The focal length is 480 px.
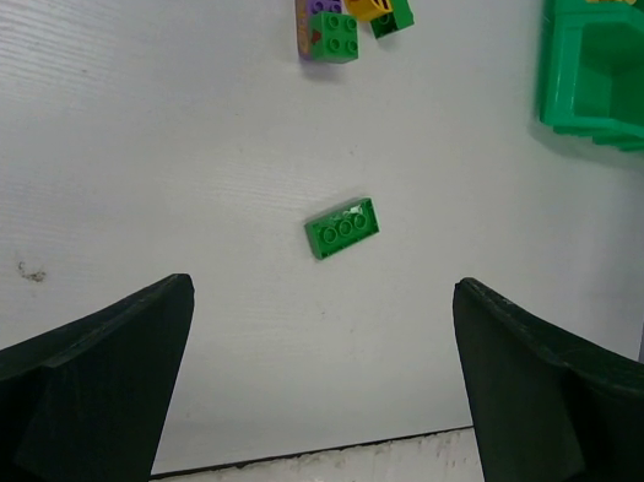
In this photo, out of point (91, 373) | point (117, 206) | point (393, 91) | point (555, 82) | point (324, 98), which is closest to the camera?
point (91, 373)

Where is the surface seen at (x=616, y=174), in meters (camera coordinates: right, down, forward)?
(0.404, -0.091, 0.637)

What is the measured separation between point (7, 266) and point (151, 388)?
0.221 metres

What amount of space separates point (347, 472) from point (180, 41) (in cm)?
38.3

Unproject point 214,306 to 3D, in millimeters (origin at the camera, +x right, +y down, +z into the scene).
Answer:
(-79, 48, 356)

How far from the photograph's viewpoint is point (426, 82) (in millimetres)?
443

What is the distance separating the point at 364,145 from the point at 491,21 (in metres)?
0.210

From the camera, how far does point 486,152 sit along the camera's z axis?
494mm

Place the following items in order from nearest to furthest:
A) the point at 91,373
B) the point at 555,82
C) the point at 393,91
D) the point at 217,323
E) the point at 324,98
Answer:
the point at 91,373
the point at 217,323
the point at 324,98
the point at 393,91
the point at 555,82

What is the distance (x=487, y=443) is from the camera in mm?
114

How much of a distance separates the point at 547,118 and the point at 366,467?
0.406m

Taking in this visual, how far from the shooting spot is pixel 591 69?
0.578m

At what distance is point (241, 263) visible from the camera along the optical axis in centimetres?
36.4

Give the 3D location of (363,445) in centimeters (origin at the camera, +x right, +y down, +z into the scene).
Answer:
(3.9, 19.0, 44.5)

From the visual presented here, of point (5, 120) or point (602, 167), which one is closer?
point (5, 120)

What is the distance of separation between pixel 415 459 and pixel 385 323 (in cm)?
15.2

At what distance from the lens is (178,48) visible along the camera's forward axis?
1.065 ft

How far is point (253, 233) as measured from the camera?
1.204 feet

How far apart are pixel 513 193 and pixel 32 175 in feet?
1.482

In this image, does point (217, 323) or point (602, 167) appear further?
point (602, 167)

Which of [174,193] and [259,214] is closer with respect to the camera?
[174,193]

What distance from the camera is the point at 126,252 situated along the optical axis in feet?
1.053

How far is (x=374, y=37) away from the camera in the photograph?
40.8 centimetres
